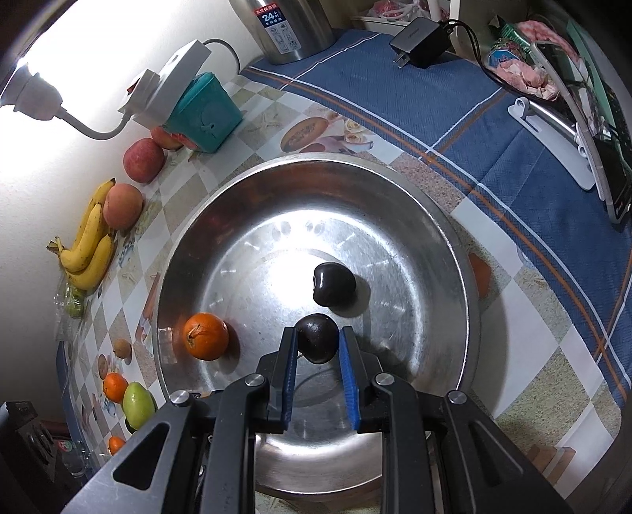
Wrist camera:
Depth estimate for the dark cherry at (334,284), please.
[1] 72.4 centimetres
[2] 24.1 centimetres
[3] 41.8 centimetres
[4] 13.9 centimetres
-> 4
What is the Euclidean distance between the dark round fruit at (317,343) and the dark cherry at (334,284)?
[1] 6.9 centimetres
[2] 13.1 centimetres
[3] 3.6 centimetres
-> 3
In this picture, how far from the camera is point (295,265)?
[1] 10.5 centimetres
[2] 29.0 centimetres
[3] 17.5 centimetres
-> 3
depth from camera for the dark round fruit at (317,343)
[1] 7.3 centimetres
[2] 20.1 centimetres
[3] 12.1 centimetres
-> 3
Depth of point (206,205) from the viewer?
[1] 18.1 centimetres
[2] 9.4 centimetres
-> 1
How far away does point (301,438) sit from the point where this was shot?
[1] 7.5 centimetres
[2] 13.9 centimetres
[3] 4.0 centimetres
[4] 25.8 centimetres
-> 2
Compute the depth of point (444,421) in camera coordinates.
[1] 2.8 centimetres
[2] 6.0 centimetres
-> 2
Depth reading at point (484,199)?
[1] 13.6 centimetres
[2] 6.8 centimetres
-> 1
